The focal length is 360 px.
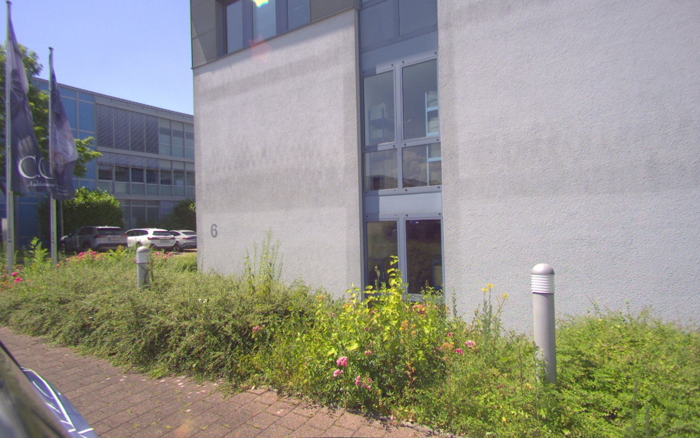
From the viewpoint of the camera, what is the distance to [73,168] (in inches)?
399

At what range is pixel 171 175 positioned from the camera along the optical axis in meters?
37.9

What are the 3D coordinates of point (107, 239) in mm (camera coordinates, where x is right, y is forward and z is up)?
(-12562, 19251, -1119)

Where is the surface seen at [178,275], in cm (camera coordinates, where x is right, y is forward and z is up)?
(-337, 737, -114)

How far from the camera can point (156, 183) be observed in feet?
108

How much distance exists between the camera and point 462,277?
6.96 meters

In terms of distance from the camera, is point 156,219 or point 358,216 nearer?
point 358,216

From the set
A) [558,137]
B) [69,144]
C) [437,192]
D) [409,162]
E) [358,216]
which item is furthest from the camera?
[69,144]

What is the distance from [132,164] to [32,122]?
2445 centimetres

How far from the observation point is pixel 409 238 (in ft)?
25.5

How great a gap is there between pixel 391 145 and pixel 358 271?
9.18 feet

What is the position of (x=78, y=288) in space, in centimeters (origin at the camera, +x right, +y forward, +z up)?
(-409, 559, -105)

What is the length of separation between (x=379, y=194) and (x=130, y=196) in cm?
2894

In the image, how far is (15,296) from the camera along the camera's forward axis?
595 cm

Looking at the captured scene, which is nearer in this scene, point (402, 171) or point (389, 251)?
point (402, 171)

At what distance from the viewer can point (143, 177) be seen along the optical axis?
35.3 metres

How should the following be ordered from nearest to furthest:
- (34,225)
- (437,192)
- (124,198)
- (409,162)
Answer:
(437,192), (409,162), (34,225), (124,198)

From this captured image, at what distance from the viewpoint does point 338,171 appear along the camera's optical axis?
27.6 ft

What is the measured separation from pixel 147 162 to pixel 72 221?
30.7 ft

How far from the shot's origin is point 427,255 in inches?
453

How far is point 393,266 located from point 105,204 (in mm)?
22958

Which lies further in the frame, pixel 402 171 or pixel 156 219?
pixel 156 219

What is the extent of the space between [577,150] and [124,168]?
3259 centimetres
